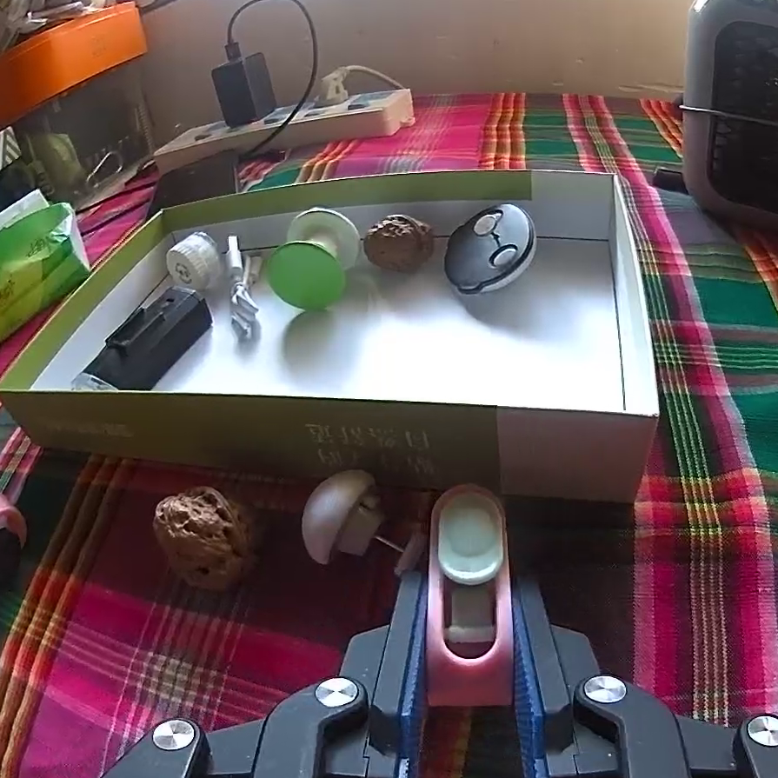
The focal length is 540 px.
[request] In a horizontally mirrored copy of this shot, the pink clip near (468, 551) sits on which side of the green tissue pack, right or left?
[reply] Left
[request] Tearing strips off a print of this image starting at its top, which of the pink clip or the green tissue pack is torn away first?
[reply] The green tissue pack
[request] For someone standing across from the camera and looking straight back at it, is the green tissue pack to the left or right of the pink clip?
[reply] Right
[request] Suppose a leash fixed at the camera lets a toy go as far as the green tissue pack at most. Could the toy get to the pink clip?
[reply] Yes
